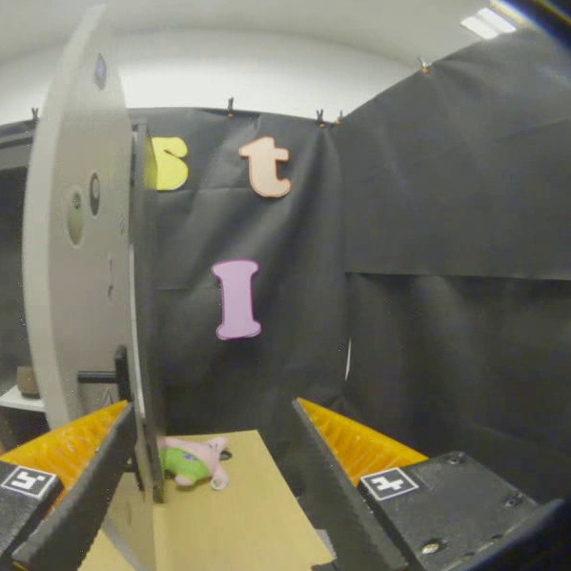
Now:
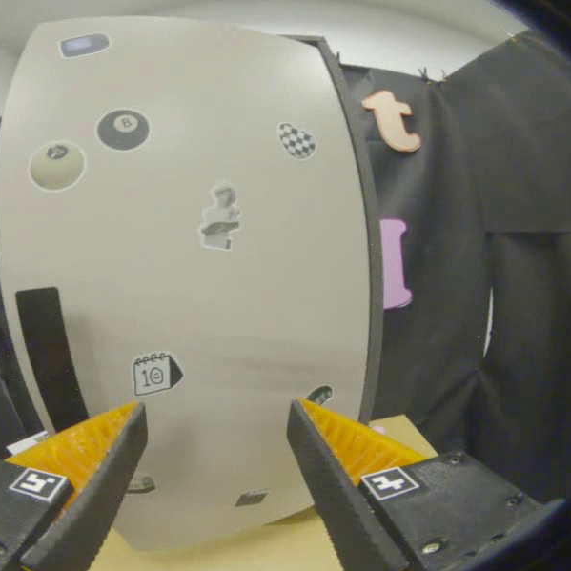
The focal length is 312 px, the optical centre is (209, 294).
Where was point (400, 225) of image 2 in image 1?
[251, 266]
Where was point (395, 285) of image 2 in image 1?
[240, 318]
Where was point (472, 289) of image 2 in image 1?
[328, 322]
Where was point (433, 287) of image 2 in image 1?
[287, 320]
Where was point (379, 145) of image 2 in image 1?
[246, 192]
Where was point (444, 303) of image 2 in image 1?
[300, 334]
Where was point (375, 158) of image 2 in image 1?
[238, 204]
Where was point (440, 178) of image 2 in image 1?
[305, 222]
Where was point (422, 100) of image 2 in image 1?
[307, 144]
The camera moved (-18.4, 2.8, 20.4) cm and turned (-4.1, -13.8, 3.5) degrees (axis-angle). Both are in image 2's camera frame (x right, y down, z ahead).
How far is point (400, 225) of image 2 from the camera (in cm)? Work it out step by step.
In image 1: (251, 266)
Lens distortion: too large to triangulate
Estimated depth ~ 79.1 cm
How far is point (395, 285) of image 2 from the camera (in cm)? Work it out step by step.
In image 1: (240, 318)
Lens distortion: too large to triangulate
Estimated depth ~ 81.2 cm
